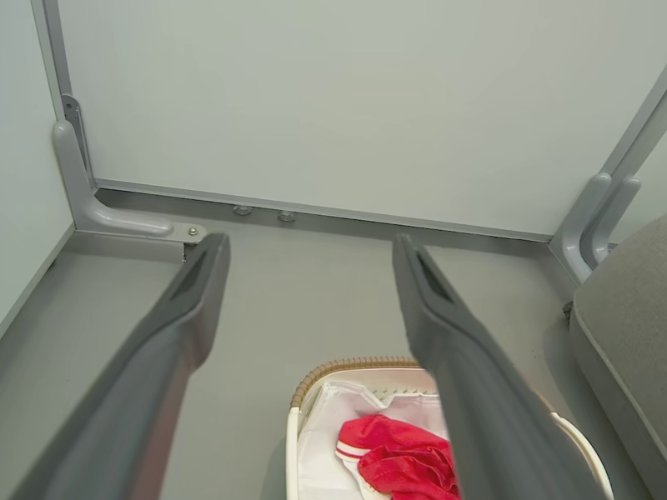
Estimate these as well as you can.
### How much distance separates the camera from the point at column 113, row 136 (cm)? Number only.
68.4

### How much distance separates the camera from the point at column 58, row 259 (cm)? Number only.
67.7

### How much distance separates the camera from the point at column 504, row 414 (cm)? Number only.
6.4

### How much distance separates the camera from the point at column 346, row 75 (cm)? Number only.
65.6

